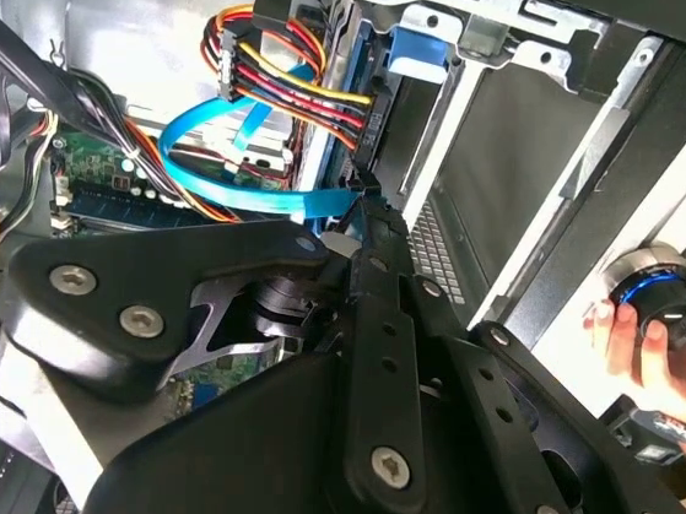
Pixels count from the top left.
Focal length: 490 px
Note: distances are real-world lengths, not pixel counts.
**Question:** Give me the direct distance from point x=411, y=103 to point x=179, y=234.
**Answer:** 0.092 meters

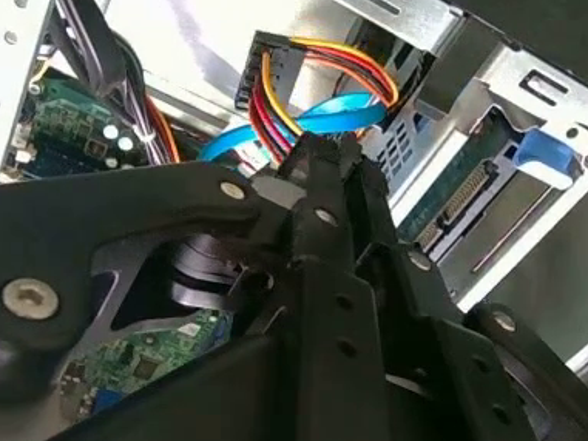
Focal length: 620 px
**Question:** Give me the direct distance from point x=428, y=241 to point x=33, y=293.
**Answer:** 0.147 meters

